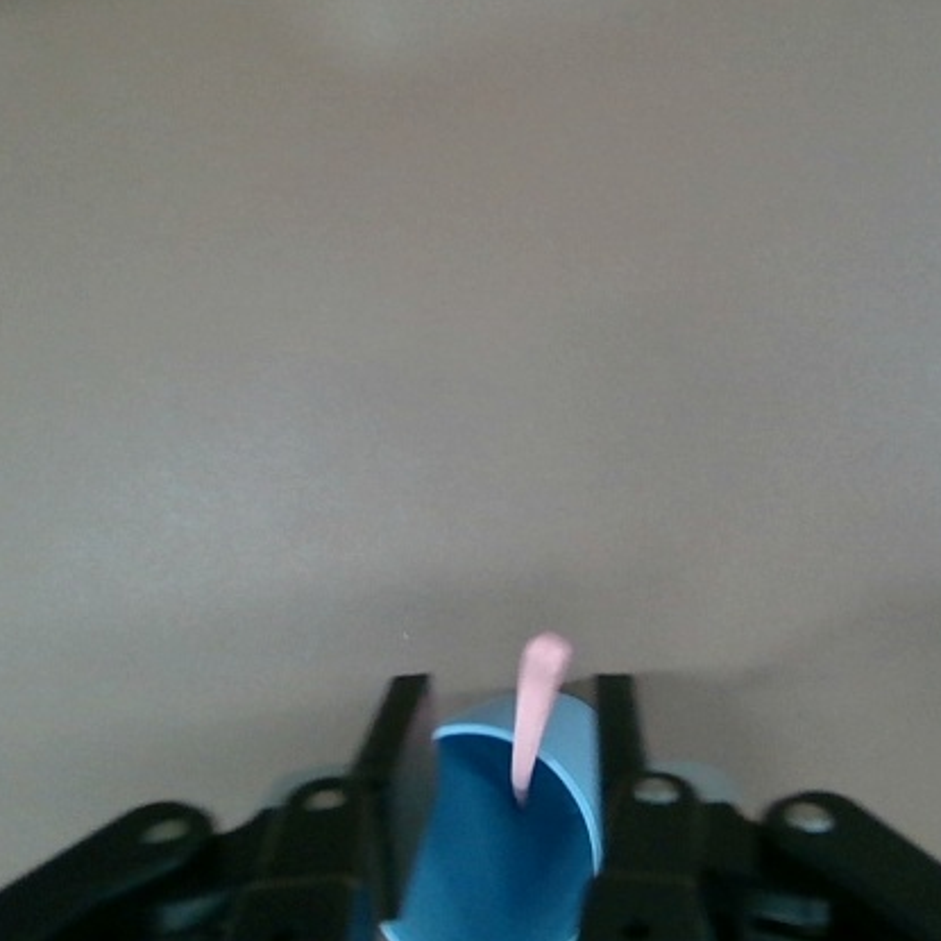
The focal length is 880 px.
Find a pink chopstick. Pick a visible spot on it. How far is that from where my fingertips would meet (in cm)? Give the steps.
Where the fingertips would meet: pixel (510, 722), depth ≈ 16.4 cm
Pink chopstick: pixel (531, 717), depth ≈ 25.5 cm
Ahead = object depth − fingertip depth = 25.5 − 16.4 = 9.1 cm
Right of the fingertips ≈ 0.0 cm
Down from the fingertips ≈ 3.2 cm
Straight-line distance = √(ahead² + right² + down²) = √(9.1² + 0.0² + 3.2²) = 9.6 cm
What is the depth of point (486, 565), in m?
0.386
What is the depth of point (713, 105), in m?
0.382
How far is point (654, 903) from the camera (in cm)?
8.8
